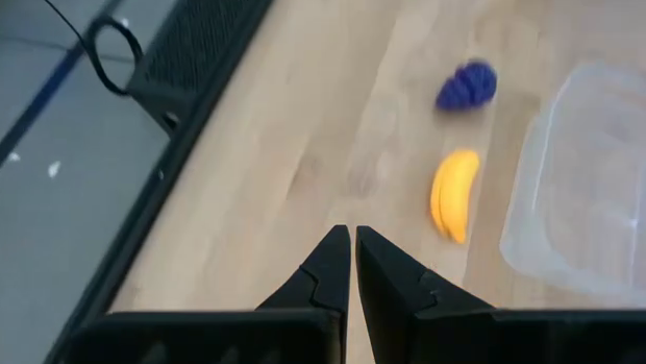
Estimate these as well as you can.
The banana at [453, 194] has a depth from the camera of 12.1in.
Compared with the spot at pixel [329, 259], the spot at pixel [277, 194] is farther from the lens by 10.3in.
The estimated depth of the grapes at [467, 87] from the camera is 13.6in.
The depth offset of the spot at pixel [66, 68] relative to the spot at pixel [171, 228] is 42.5in.
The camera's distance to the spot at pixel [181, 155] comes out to 13.6in.
